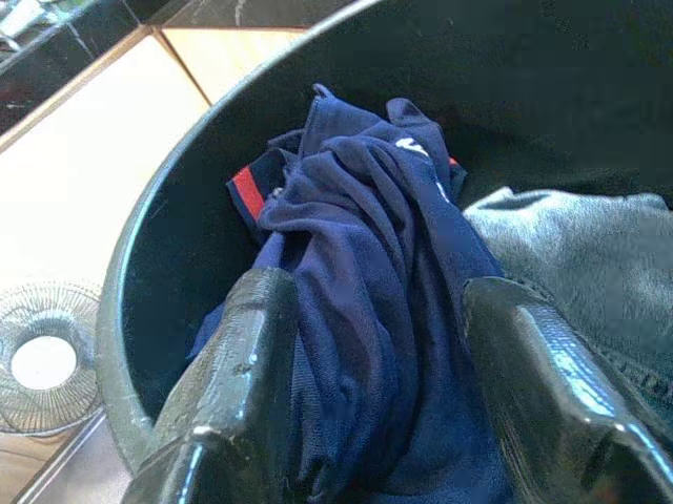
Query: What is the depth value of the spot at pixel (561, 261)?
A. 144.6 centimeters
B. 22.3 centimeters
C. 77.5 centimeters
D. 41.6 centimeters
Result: B
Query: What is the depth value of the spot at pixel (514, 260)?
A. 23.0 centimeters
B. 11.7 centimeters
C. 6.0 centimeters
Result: A
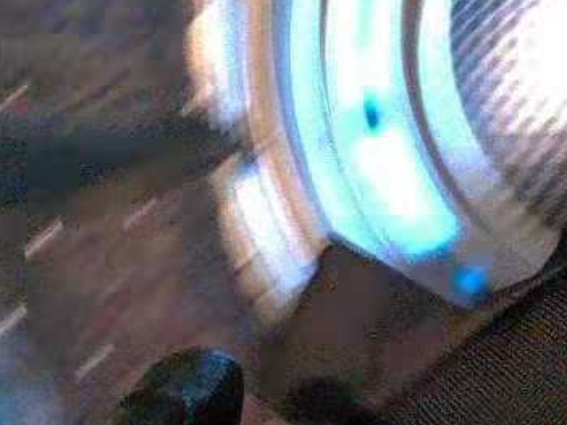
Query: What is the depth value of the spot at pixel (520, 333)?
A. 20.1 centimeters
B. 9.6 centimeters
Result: B
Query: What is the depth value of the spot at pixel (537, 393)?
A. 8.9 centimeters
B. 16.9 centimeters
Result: A
